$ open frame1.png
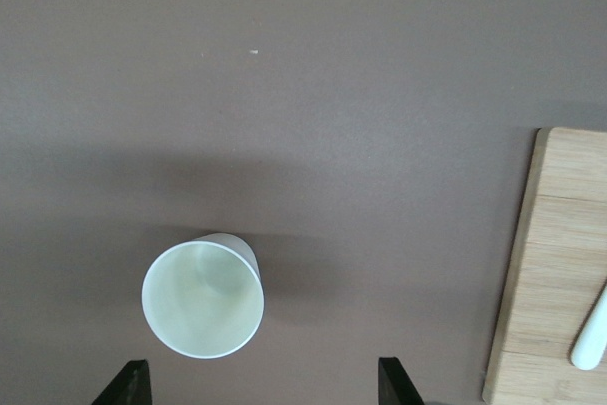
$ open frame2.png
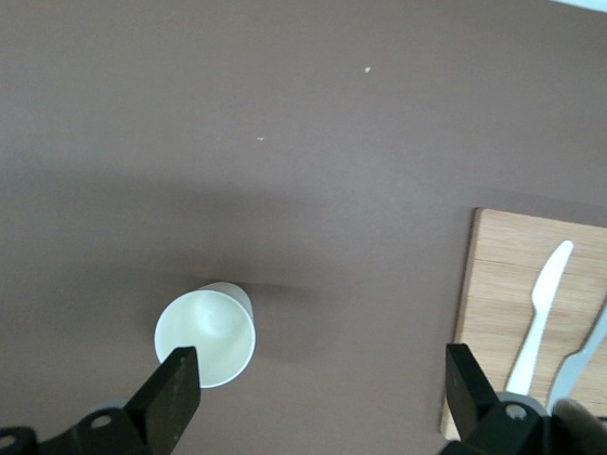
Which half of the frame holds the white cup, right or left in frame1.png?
left
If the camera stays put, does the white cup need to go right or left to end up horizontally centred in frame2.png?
right
